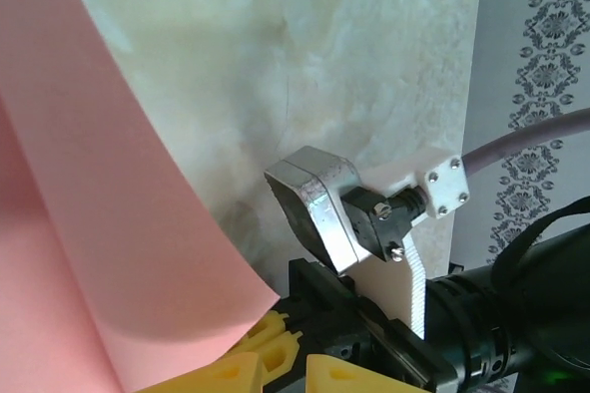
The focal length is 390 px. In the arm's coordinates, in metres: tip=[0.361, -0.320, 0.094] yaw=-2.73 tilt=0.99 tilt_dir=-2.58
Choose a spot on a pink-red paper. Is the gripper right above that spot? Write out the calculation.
Pink-red paper: pixel (65, 320)
Spot straight below the gripper: (105, 290)
Error right in the picture ≈ -0.014 m
Error up in the picture ≈ -0.006 m
Picture right, in the arm's axes = (cos(yaw), sin(yaw)) = (cos(-2.73), sin(-2.73)) = (-0.916, -0.400)
Picture up, in the arm's axes = (-sin(yaw), cos(yaw)) = (0.400, -0.916)
Move = error right * picture right + error up * picture up = -0.014 * (-0.916, -0.400) + (-0.006) * (0.400, -0.916) = (0.010, 0.011) m
New position = tip + move = (0.361, -0.320) + (0.010, 0.011) = (0.371, -0.309) m
Distance to move = sqrt(0.010^2 + 0.011^2) = 0.015 m
Lined up (within 0.02 m)? 0.015 < 0.02, so yes
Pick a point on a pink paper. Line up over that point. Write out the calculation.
Pink paper: pixel (39, 362)
Spot straight below the gripper: (105, 290)
Error right in the picture ≈ -0.024 m
Error up in the picture ≈ -0.017 m
Picture right, in the arm's axes = (cos(yaw), sin(yaw)) = (cos(-2.73), sin(-2.73)) = (-0.916, -0.400)
Picture up, in the arm's axes = (-sin(yaw), cos(yaw)) = (0.400, -0.916)
Move = error right * picture right + error up * picture up = -0.024 * (-0.916, -0.400) + (-0.017) * (0.400, -0.916) = (0.015, 0.025) m
New position = tip + move = (0.361, -0.320) + (0.015, 0.025) = (0.376, -0.295) m
Distance to move = sqrt(0.015^2 + 0.025^2) = 0.029 m
Lined up before the move (within 0.02 m)? 0.029 >= 0.02, so no
